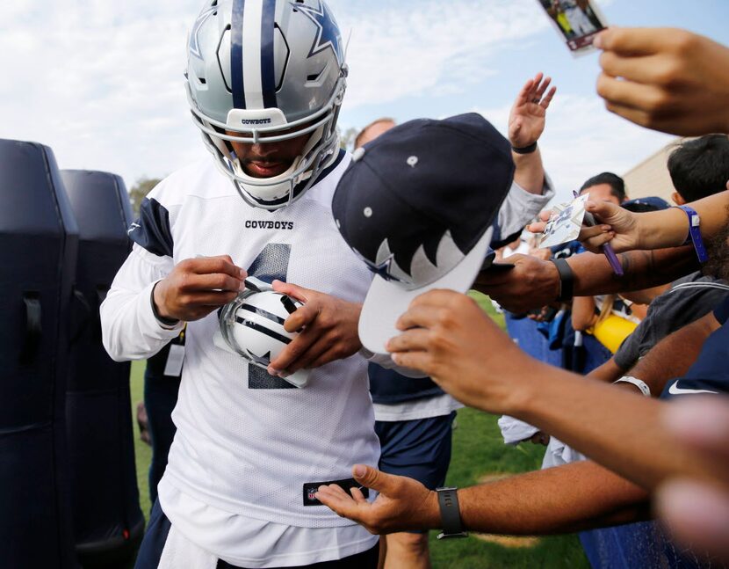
The z-distance from the camera to the autograph card at (565, 222) is 103.6 centimetres.
The estimated depth of the wristwatch at (450, 514) from the camera is 93.0 centimetres.
From the viewpoint of this photo, the pen at (604, 246) is 112.9 centimetres away.
